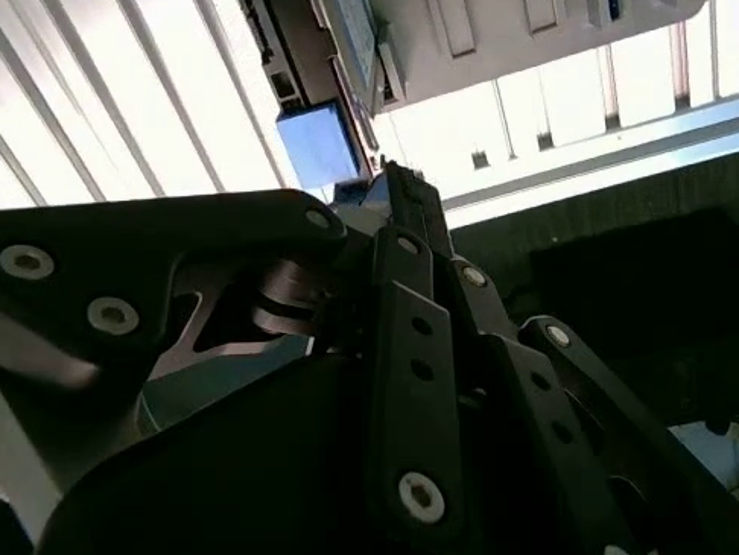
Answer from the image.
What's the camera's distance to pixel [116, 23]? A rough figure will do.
32 cm
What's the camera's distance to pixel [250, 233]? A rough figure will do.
10 cm
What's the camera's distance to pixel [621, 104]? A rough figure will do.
34 cm
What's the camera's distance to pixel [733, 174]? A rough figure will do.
123 cm
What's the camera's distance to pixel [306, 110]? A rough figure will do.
19 cm
